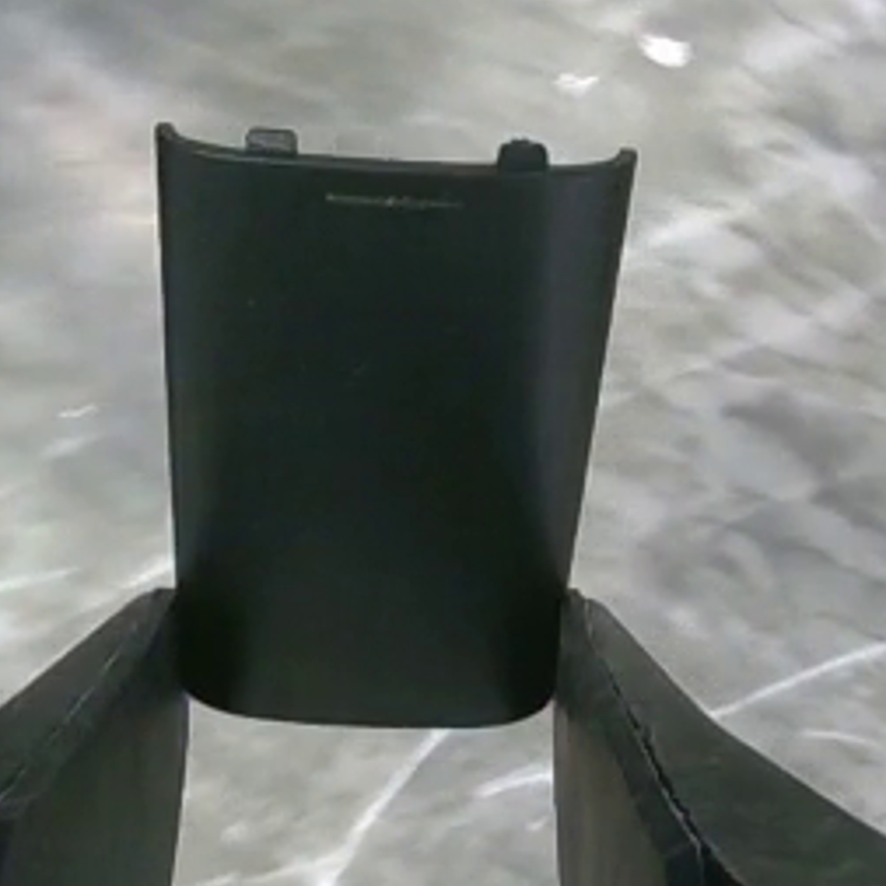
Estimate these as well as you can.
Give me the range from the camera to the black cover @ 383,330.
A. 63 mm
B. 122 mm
B
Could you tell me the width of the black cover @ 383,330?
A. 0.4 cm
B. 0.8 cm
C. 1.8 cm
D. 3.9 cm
D
